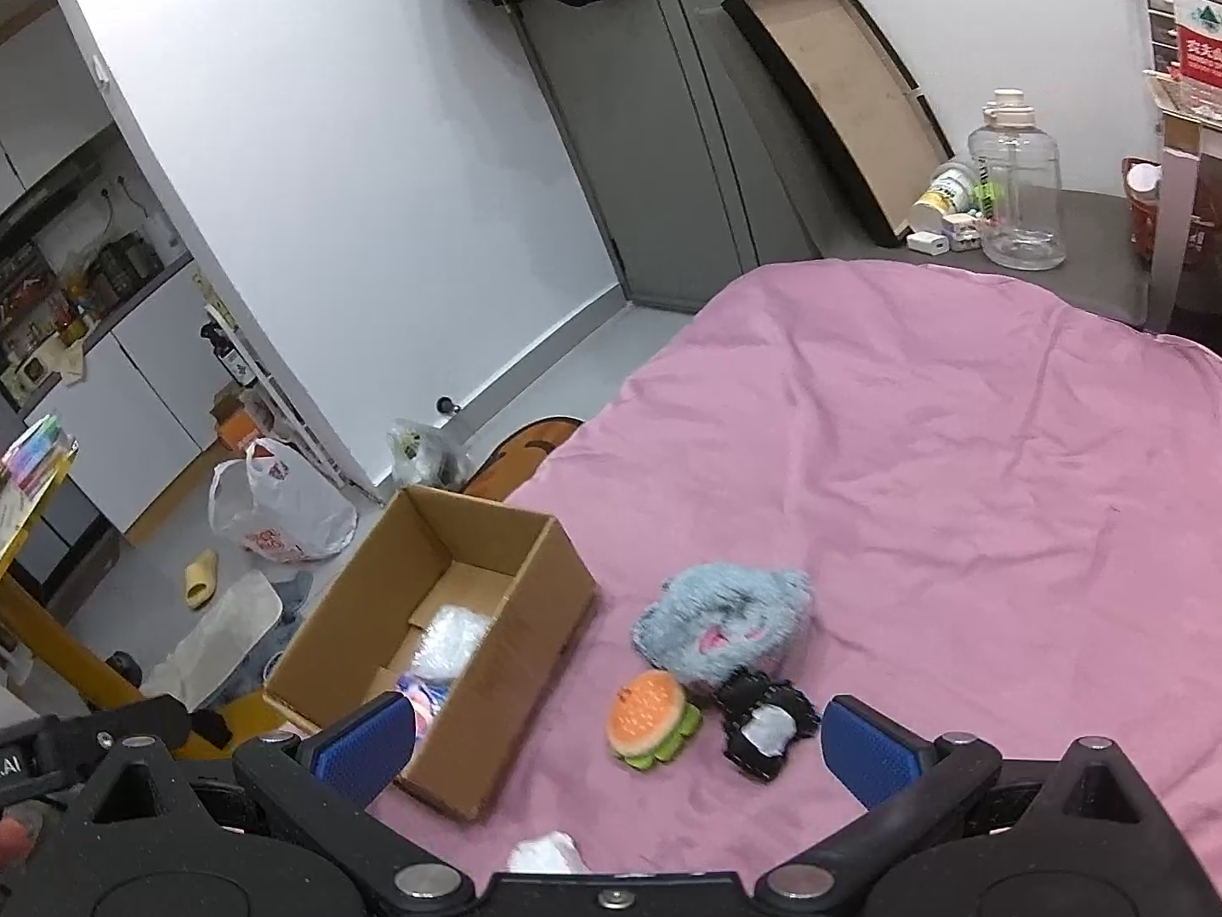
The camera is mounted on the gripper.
Straight-line distance, the pink bedsheet at pixel (1025, 500) to the grey plush toy at pixel (718, 619)?
=> 242 mm
I'm trying to figure out if the grey plush toy at pixel (718, 619) or the cardboard box at pixel (439, 549) is closer to the camera. Which?
=> the grey plush toy
What's the actual width across the grey plush toy at pixel (718, 619)?
=> 78 mm
